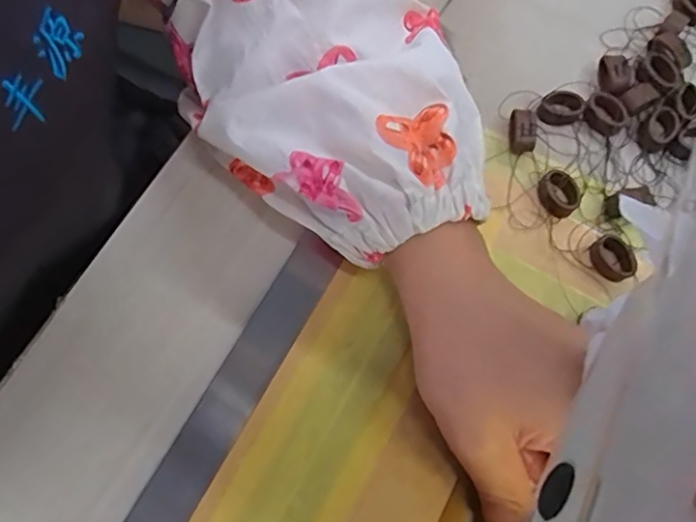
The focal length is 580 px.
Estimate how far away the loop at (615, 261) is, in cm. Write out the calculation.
Endpoints: (589, 258), (636, 258)
Real size ≈ 2.1 cm
Apparent size = 636 − 589 = 47 px
Distance from the camera = focal length × real size / apparent size = 580 × 2.1 / 47 = 25.9 cm
